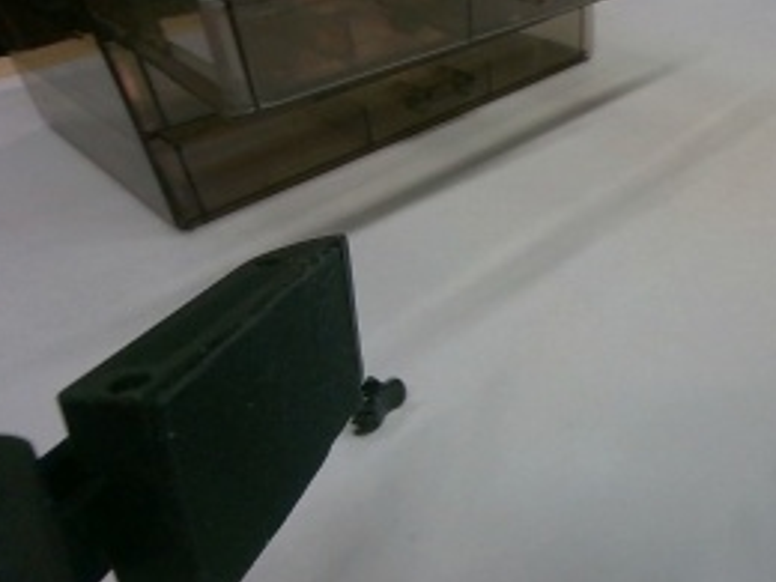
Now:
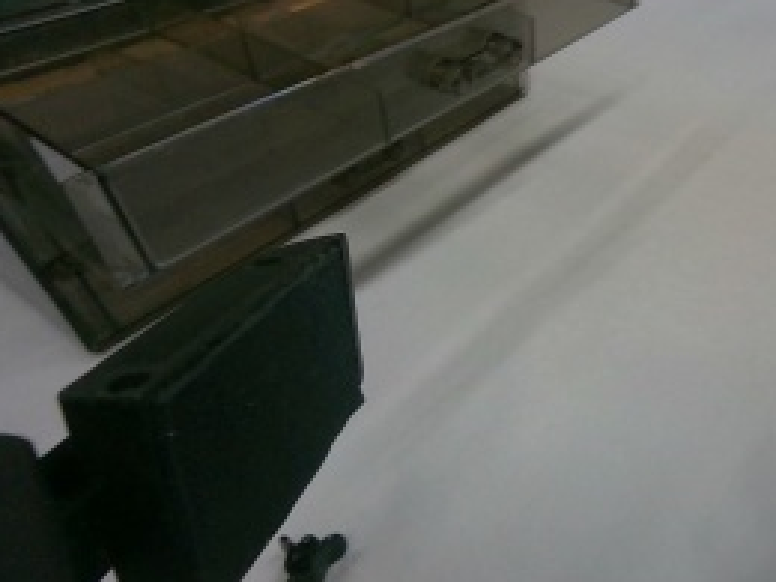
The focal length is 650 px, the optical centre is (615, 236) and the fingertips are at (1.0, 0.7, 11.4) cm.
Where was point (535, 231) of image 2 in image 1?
[594, 165]
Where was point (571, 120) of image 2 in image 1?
[633, 81]
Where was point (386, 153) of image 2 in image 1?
[458, 86]
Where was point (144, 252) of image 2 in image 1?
[253, 87]
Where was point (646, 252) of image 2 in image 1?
[700, 190]
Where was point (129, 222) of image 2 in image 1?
[244, 53]
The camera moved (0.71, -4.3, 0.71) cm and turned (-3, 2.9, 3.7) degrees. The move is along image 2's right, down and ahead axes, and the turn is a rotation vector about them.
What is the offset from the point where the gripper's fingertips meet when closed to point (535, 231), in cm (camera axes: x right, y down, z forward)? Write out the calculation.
In image 1: (594, 165)
Lens distortion: small
Corrected for the turn = (594, 165) rotated by (3, -2.9, -3.7) degrees = (555, 133)
Shift in y = 133 - 231 = -98 px
Pixels from centre = 133 - 236 = -103 px
Depth = (focal length * move down - pixels from centre * move ahead) / shift = (650 * (-4.3) - (-103) * 0.71) / (-98) = (-2795 - (-73.13)) / (-98) = -2721.87 / (-98) = 27.8 cm
Right of the camera = (x - centre x) * depth / focal length = (535 - 615) * 27.8 / 650 = -3.4 cm
Down from the camera = (y - centre y) * depth / focal length = (231 - 236) * 27.8 / 650 = -0.2 cm
Offset = (right, down, depth) - fingertips = (-3.4, -0.2, 27.8) - (1.0, 0.7, 11.4) = (-4.4, -0.9, 16.4) cm
If I closed now, would that point be between the fingertips? no
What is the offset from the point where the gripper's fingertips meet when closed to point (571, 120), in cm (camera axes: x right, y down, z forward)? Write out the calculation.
In image 1: (633, 81)
Lens distortion: small
Corrected for the turn = (633, 81) rotated by (3, -2.9, -3.7) degrees = (589, 45)
Shift in y = 45 - 120 = -75 px
Pixels from centre = 45 - 236 = -191 px
Depth = (focal length * move down - pixels from centre * move ahead) / shift = (650 * (-4.3) - (-191) * 0.71) / (-75) = (-2795 - (-135.61)) / (-75) = -2659.39 / (-75) = 35.5 cm
Right of the camera = (x - centre x) * depth / focal length = (571 - 615) * 35.5 / 650 = -2.4 cm
Down from the camera = (y - centre y) * depth / focal length = (120 - 236) * 35.5 / 650 = -6.3 cm
Offset = (right, down, depth) - fingertips = (-2.4, -6.3, 35.5) - (1.0, 0.7, 11.4) = (-3.4, -7.0, 24.1) cm
If I closed now, would that point be between the fingertips? no
